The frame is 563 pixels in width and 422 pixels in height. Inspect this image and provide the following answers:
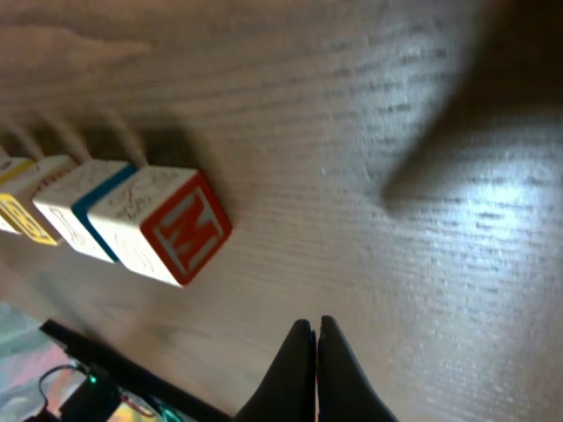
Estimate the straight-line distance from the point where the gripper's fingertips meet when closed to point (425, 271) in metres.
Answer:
0.042

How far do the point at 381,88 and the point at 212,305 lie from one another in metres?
0.171

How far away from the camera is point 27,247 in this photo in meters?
0.373

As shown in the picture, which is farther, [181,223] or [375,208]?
[181,223]

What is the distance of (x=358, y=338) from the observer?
15.6 cm

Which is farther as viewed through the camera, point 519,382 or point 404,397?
point 404,397

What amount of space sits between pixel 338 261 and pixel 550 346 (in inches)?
2.60

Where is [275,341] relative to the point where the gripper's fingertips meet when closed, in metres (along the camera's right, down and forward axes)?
(-0.010, 0.036, 0.113)

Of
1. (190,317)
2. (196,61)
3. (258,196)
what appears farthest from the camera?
(190,317)

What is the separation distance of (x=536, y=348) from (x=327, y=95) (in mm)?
94

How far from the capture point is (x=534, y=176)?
0.074 metres

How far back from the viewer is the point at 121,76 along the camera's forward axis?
0.124m

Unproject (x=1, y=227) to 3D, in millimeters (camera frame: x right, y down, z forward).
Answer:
(-151, 9, 215)

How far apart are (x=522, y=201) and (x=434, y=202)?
0.063 ft

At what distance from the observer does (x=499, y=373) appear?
0.123 m

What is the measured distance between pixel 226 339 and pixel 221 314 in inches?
1.35

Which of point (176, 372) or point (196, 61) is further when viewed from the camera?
point (176, 372)

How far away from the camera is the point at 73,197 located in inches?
5.69

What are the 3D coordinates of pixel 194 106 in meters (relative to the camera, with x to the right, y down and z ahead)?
(-0.026, -0.031, 0.115)

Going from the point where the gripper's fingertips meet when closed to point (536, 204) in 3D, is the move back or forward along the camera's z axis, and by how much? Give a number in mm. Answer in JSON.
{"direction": "back", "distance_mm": 18}

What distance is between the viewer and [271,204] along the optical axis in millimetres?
127

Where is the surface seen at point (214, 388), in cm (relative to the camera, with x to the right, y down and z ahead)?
(-6.5, 17.2, 37.4)

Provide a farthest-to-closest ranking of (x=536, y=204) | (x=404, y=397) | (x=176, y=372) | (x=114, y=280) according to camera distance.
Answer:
(x=176, y=372), (x=114, y=280), (x=404, y=397), (x=536, y=204)

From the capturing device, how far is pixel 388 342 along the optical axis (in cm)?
14.6

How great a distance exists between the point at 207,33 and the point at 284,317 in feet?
0.421

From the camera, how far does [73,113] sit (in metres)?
0.156

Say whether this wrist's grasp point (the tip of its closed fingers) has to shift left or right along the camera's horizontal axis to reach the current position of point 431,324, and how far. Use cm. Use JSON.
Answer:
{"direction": "right", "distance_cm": 4.3}
